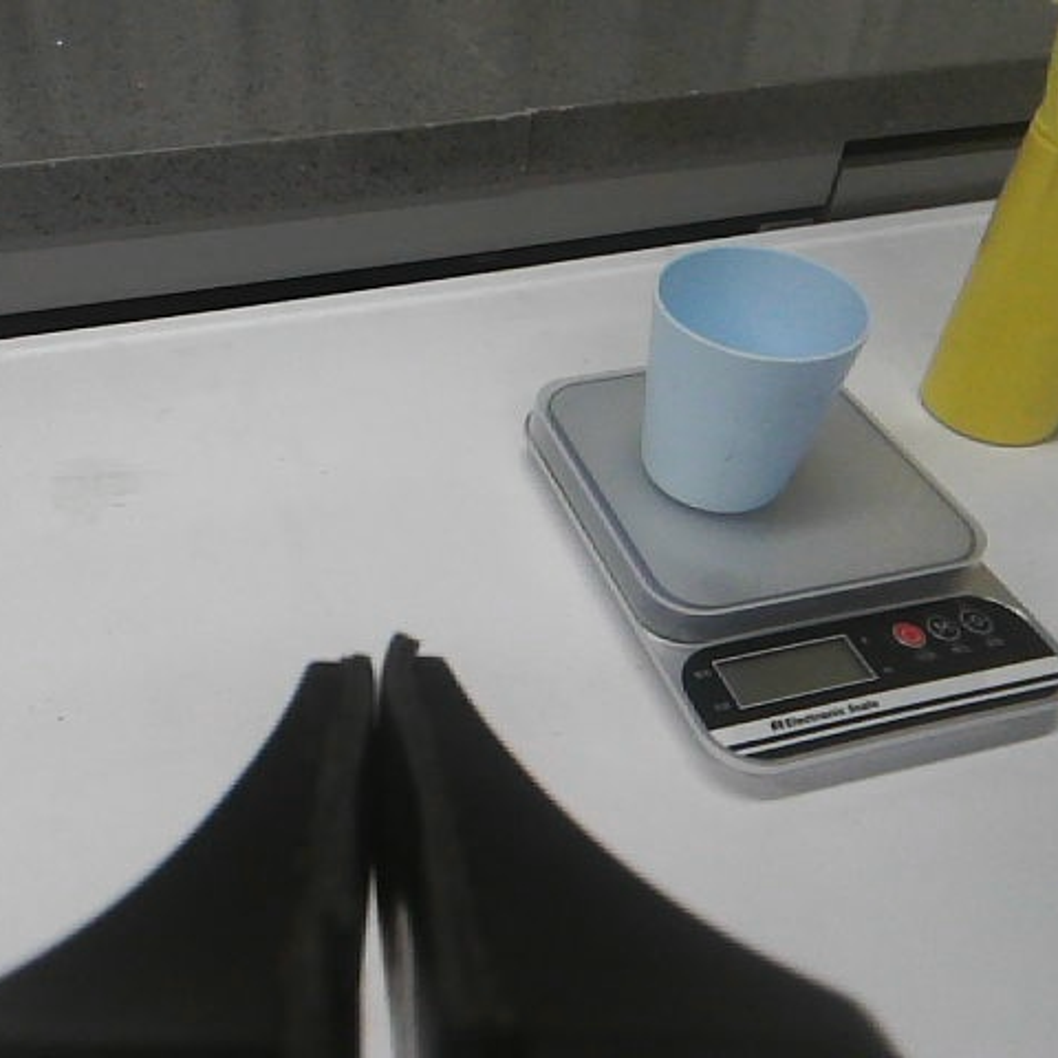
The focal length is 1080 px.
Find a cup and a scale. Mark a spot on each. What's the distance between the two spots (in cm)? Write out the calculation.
Cup: at (757, 329), depth ≈ 42.8 cm
Scale: at (829, 633), depth ≈ 40.5 cm
Difference across the image ≈ 11.8 cm
Depth difference = 42.8 - 40.5 = 2.3 cm
Total distance = sqrt(difference across the image^2 + depth difference^2) = sqrt(11.8^2 + 2.3^2) = 12.0 cm
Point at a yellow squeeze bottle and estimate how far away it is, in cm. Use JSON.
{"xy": [1001, 380], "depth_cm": 49.6}
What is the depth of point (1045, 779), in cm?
38.0
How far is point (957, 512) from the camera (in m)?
0.43
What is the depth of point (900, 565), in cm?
41.2
